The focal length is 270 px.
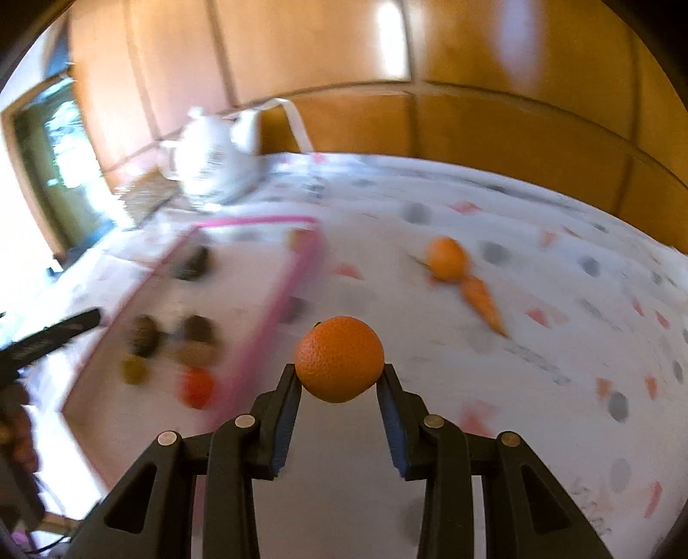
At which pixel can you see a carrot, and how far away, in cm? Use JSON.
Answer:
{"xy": [482, 301], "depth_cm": 19.0}

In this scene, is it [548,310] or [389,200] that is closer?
[548,310]

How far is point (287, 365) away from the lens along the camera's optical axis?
0.367 ft

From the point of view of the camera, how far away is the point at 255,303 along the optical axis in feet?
0.739

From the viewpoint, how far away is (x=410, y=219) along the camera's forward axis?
0.285 metres

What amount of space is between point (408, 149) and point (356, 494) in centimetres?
45.5

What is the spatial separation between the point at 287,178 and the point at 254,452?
1.527 ft

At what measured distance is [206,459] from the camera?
0.063m

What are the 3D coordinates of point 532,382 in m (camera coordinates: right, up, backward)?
(0.139, -0.059, -0.146)

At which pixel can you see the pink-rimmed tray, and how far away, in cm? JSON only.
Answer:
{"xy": [262, 327], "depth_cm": 18.2}

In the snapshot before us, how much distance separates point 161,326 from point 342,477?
8.57 inches

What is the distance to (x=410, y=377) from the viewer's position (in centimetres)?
16.6

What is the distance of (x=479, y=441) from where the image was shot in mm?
68

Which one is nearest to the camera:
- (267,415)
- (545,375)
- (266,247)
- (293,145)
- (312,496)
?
(267,415)

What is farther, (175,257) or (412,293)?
(175,257)

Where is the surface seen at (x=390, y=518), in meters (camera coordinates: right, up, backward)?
(0.028, -0.118, -0.104)

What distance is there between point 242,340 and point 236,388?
5.1cm

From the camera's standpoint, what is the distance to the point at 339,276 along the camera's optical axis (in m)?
0.239

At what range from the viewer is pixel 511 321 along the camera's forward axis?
0.185 metres
